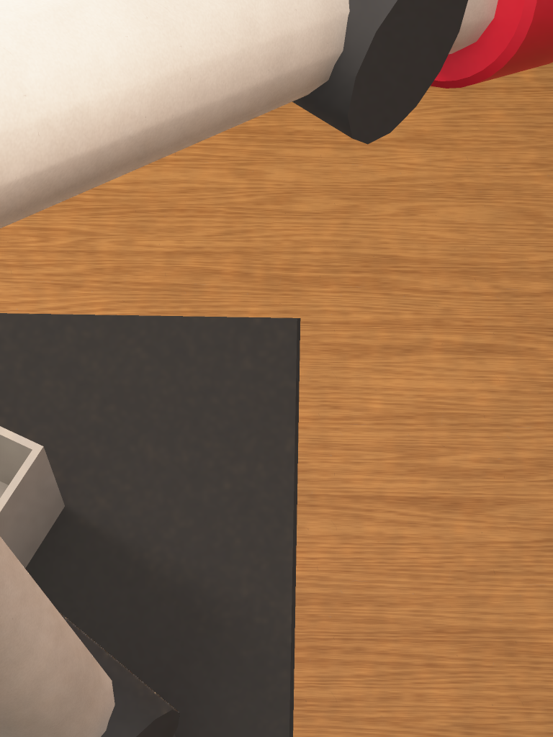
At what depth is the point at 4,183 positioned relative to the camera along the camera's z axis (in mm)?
257

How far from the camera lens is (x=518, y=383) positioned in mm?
1854

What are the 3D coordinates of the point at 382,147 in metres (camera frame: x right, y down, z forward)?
(0.171, -0.355, 2.077)

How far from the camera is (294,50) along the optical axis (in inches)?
13.81

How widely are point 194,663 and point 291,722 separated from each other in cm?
6.1

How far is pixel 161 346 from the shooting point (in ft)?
2.593

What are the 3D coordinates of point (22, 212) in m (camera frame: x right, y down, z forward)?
(-0.054, -0.033, 0.275)

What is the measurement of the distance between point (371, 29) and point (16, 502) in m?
0.376

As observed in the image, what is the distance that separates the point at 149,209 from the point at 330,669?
779 mm

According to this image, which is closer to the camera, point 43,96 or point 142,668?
point 43,96

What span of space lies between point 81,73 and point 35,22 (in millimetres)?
14

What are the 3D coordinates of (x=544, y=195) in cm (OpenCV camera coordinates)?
(42.0, -27.1, 202.5)

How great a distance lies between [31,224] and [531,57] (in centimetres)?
160.6

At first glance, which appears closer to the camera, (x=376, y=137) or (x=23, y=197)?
(x=23, y=197)

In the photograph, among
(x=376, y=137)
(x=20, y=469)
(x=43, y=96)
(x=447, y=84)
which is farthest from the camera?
(x=20, y=469)

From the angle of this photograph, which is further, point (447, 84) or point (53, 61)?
point (447, 84)

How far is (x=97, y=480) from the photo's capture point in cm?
74.5

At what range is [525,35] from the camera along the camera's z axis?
1.478 ft

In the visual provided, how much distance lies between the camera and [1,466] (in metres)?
0.718

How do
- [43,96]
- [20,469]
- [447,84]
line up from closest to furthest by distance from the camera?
[43,96] < [447,84] < [20,469]

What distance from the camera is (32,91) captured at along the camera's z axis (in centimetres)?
26.0

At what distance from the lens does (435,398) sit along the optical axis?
1.843 m

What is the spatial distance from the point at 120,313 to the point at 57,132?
166.3 centimetres
